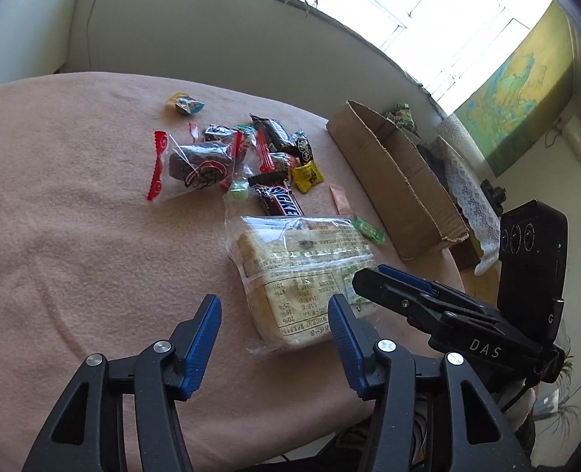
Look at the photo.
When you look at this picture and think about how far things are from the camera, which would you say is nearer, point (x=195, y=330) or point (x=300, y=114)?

point (x=195, y=330)

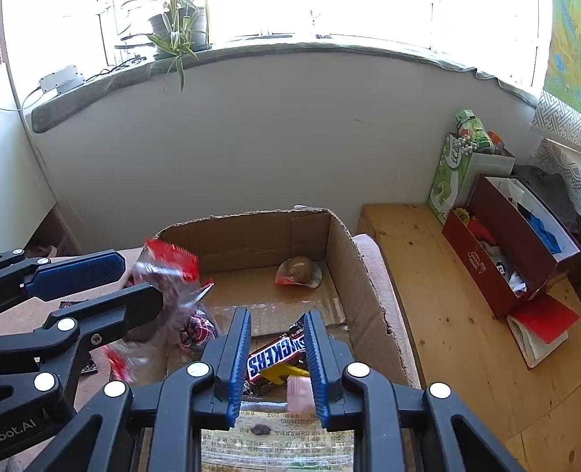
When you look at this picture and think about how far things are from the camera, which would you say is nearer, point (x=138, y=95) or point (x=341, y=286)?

point (x=341, y=286)

